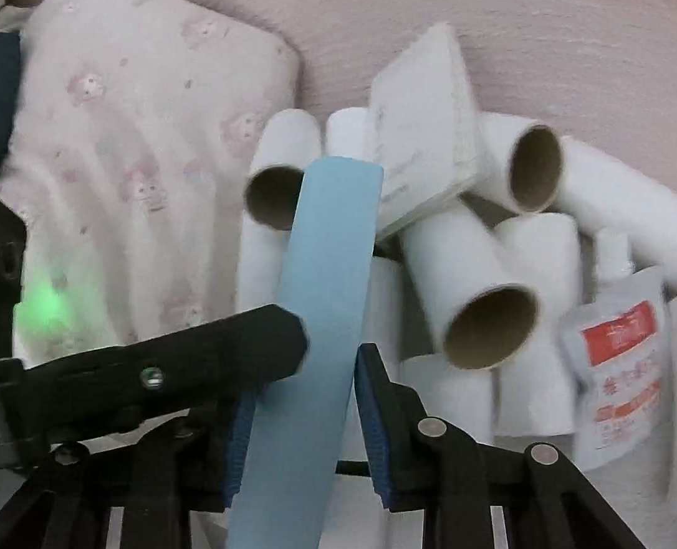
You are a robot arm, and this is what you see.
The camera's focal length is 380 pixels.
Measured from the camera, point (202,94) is 246 mm away.
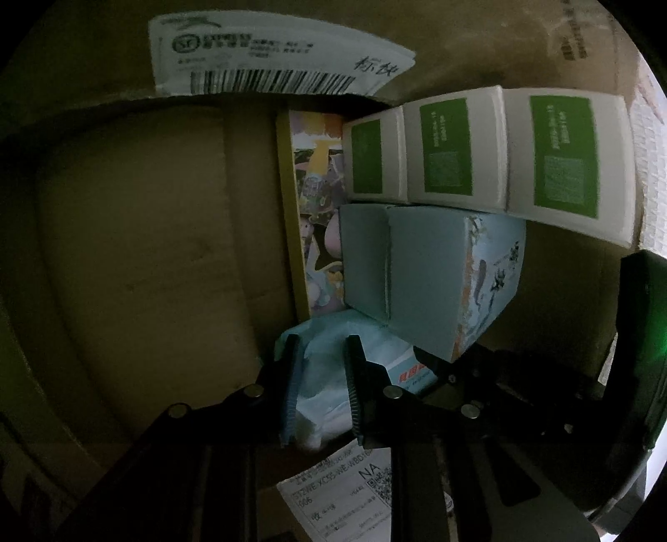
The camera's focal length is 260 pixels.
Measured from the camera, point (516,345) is 230 mm away.
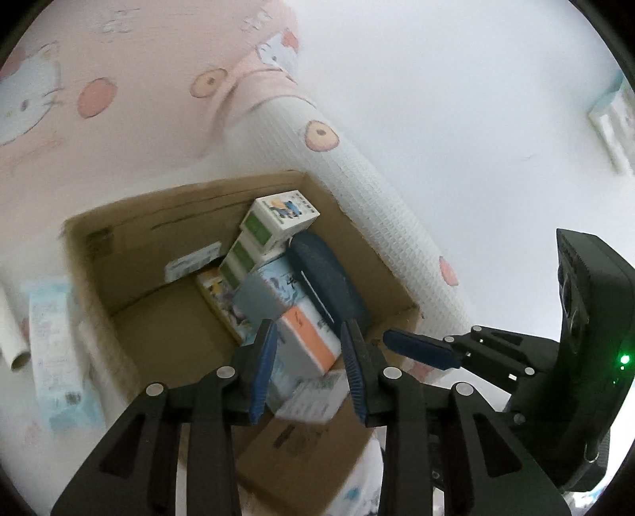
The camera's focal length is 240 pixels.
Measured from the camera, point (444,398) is 71 mm away.
